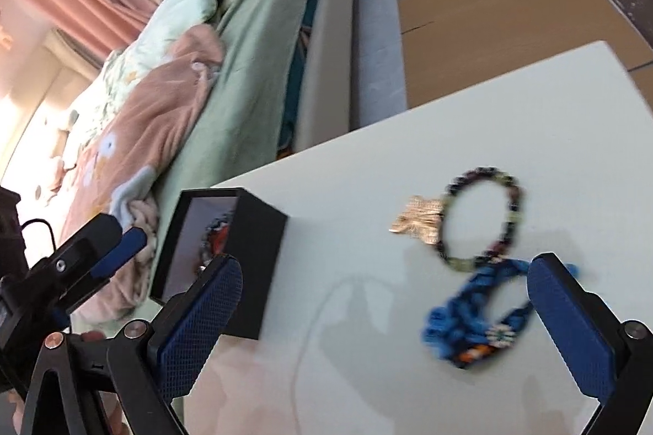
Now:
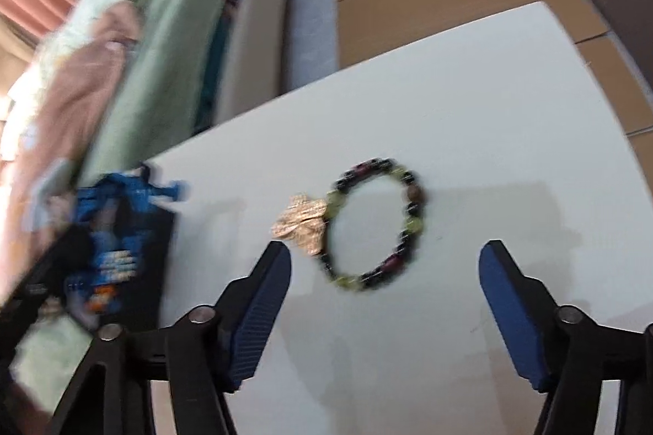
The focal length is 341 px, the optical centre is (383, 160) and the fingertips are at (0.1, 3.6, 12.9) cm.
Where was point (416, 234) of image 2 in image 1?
[517, 225]
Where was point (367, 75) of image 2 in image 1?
[462, 103]
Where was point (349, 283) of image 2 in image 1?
[462, 267]
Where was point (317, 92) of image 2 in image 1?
[421, 115]
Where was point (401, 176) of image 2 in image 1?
[503, 180]
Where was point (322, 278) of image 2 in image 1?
[439, 263]
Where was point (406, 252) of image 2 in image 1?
[509, 239]
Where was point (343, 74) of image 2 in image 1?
[442, 101]
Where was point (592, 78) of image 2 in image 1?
[646, 106]
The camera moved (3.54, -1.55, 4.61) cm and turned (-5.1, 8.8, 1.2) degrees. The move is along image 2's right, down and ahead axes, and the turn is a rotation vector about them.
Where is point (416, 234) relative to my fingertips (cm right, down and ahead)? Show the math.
Same point in image 1: (517, 225)
Lens distortion: small
With the camera's turn undone = (517, 225) rotated by (5.1, -8.8, -1.2) degrees = (459, 190)
Parallax in y = 190 − 234 = -44 px
Pixels from centre = 190 − 160 = 30 px
Depth = (focal length × move down − pixels from centre × move ahead) ÷ parallax = (341 × (-1.55) − 30 × 4.61) ÷ (-44) = (-528.55 − 138.3) ÷ (-44) = -666.85 ÷ (-44) = 15.2 cm
Right of the camera = (x − centre x) × depth ÷ focal length = (416 − 383) × 15.2 ÷ 341 = 1.5 cm
Down from the camera = (y − centre y) × depth ÷ focal length = (234 − 160) × 15.2 ÷ 341 = 3.3 cm
From the fingertips = (right, down, depth) − fingertips = (1.5, 3.3, 15.2) − (0.1, 3.6, 12.9) = (1.4, -0.3, 2.3) cm
Between the fingers? no
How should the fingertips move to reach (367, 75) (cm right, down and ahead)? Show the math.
Same point in image 1: (462, 103)
Lens distortion: too large to triangulate
Estimated depth ≈ 21.5 cm
Right of the camera = (x − centre x) × depth ÷ focal length = (367 − 383) × 21.5 ÷ 341 = -1.0 cm
Down from the camera = (y − centre y) × depth ÷ focal length = (75 − 160) × 21.5 ÷ 341 = -5.4 cm
From the fingertips = (right, down, depth) − fingertips = (-1.0, -5.4, 21.5) − (0.1, 3.6, 12.9) = (-1.1, -9.0, 8.6) cm
Between the fingers? no
